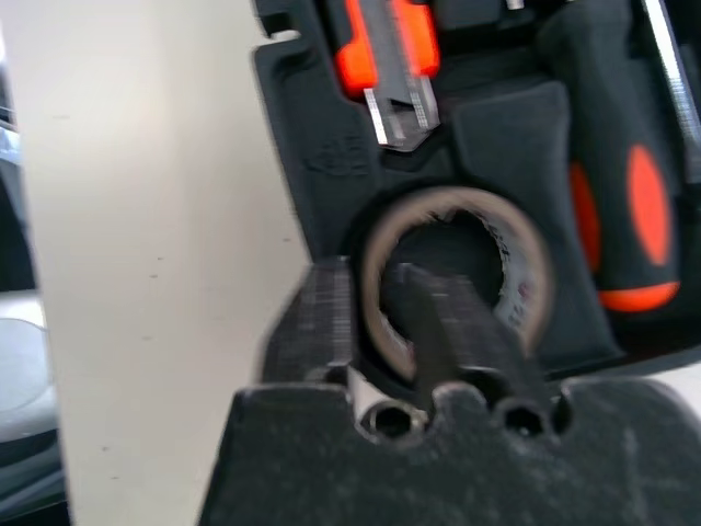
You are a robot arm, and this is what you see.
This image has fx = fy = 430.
the surface at (661, 496) depth (from camera) - 4.6 cm
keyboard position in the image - not in this picture
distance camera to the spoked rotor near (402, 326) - spoked rotor not visible
dist the surface at (595, 179) to the surface at (191, 32) - 13.3 cm
